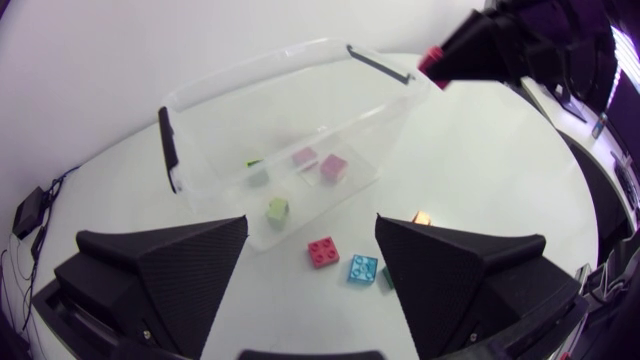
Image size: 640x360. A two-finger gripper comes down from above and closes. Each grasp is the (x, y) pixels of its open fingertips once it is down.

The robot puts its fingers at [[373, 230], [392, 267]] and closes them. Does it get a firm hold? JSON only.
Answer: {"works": false, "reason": "misses"}

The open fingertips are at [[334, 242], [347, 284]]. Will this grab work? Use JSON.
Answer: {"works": false, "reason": "slips"}

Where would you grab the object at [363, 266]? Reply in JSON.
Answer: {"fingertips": [[341, 266], [382, 274]]}

